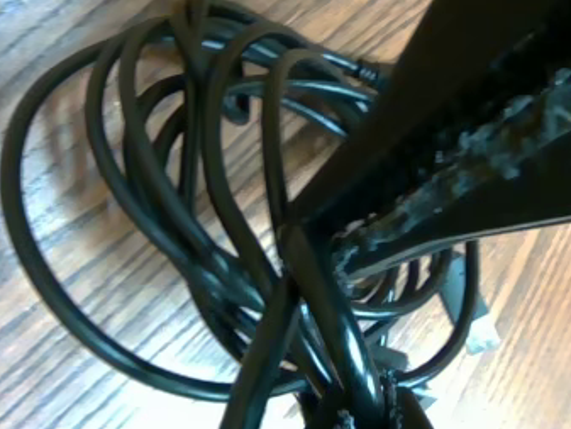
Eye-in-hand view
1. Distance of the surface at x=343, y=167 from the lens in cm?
9.4
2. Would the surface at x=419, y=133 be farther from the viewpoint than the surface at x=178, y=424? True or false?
False.
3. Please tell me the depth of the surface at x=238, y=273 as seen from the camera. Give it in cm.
13.4
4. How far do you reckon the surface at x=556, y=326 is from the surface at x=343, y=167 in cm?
26.5
